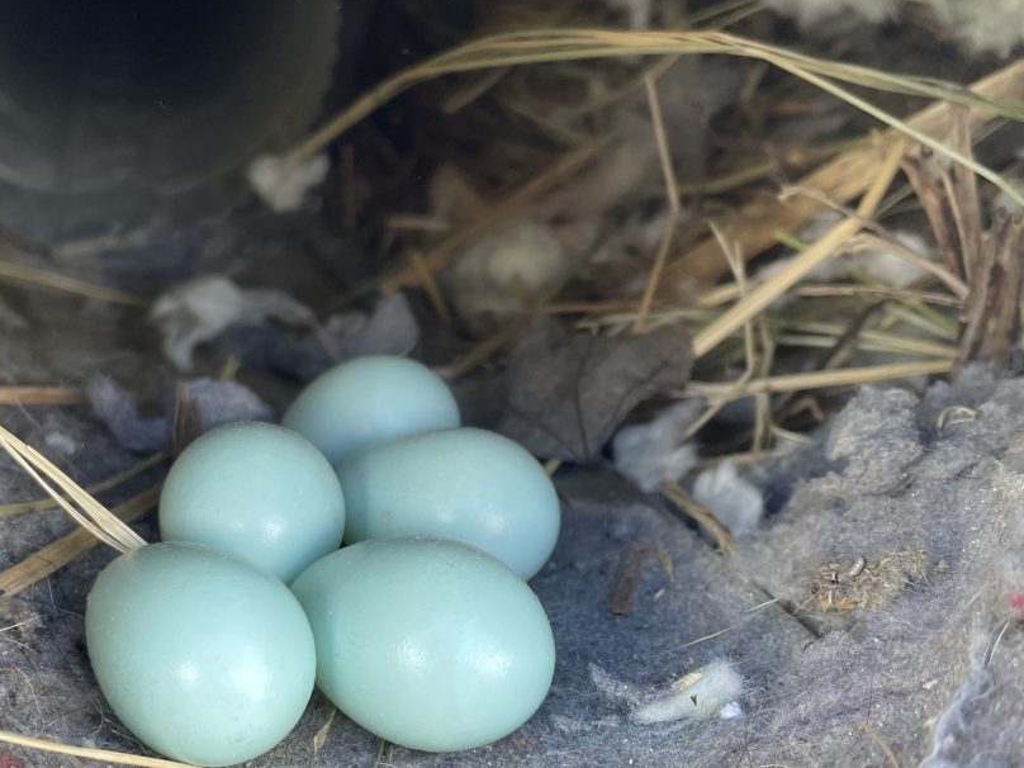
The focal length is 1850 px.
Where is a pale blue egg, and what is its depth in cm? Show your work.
Location: (428, 643)
Edges: (294, 586), (545, 692)
Span in pixels = sqrt((545 - 294)^2 + (692 - 586)^2) = 272 px
True span ≈ 2.9 cm
Depth = focal length * true span / span in pixels = 1850 * 2.9 / 272 = 19.7 cm
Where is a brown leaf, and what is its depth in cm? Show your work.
Location: (586, 385)
Edges: (499, 422), (690, 346)
Span in pixels = sqrt((690 - 499)^2 + (422 - 346)^2) = 206 px
True span ≈ 2.7 cm
Depth = focal length * true span / span in pixels = 1850 * 2.7 / 206 = 24.2 cm
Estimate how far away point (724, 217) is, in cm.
26.2
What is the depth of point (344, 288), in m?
0.28
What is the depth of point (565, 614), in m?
0.22
